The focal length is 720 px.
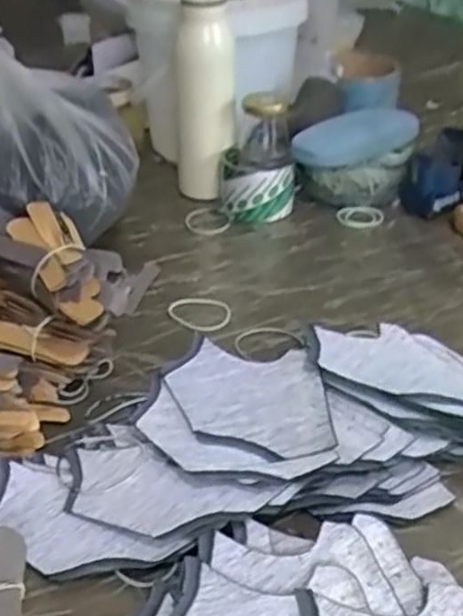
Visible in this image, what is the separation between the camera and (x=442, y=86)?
109.0cm

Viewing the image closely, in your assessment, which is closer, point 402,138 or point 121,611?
point 121,611

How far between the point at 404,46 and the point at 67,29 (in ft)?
2.133

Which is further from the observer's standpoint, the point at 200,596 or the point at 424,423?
the point at 424,423

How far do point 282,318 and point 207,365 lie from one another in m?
0.139

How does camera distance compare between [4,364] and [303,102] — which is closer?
[4,364]

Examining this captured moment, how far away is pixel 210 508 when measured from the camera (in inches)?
16.86

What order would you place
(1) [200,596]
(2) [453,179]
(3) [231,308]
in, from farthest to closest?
(2) [453,179] > (3) [231,308] > (1) [200,596]

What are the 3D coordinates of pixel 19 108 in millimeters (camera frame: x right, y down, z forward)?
(-184, -172, 621)

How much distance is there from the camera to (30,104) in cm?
62.7

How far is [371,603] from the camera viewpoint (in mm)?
381

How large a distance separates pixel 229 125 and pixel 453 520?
19.38 inches

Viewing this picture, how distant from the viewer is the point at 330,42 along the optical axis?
88.1 cm

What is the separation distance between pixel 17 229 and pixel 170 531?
28.4 cm

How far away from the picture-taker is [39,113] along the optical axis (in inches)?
24.96

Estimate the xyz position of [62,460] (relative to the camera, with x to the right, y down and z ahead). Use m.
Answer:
(-0.114, 0.103, 0.477)

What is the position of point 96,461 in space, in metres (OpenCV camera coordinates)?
(-0.091, 0.103, 0.474)

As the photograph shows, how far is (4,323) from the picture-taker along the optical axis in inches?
21.84

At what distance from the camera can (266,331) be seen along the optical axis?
623mm

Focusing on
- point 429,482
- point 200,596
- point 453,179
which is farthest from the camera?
point 453,179

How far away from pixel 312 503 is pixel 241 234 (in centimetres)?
38.1

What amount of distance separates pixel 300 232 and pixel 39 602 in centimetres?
47.8

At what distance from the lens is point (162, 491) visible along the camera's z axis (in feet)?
1.460
